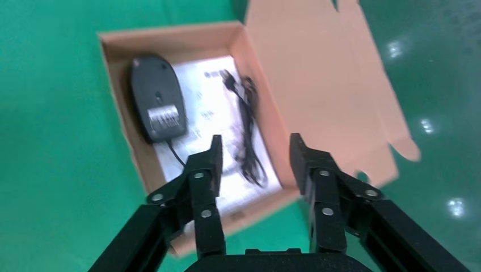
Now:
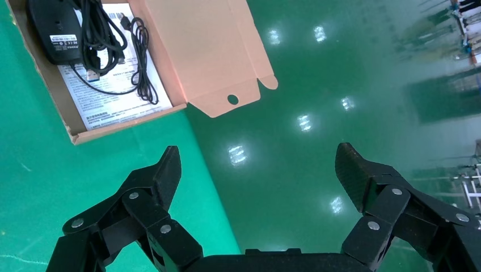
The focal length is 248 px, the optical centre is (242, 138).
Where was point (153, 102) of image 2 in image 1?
[259, 183]
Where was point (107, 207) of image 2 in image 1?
on the gripper
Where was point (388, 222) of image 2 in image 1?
on the gripper
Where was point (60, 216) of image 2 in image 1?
out of view
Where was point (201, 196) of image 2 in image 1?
out of view
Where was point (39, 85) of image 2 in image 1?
[133, 173]
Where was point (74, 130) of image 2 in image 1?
hidden
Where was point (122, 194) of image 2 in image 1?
on the gripper
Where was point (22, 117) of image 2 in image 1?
[112, 217]
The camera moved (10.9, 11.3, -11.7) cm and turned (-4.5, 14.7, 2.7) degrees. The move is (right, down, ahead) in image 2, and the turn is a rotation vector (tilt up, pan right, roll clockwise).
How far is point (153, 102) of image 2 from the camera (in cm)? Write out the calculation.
Match in image 1: (259, 183)
Lens distortion: small
Without the rotation = (259, 183) rotated by (4.5, -14.7, -2.7) degrees = (197, 164)
Shift in y = 164 - 102 = 62 px
Pixels from centre = 164 - 138 = 26 px
Depth = (focal length * move down - pixels from centre * move ahead) / shift = (248 * 11.3 - 26 * (-11.7)) / 62 = (2802.4 - (-304.2)) / 62 = 3106.6 / 62 = 50.1 cm
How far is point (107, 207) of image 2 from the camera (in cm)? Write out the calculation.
Match in image 1: it moves with the camera, so can't triangulate
Depth by eye ~ 9.6 cm
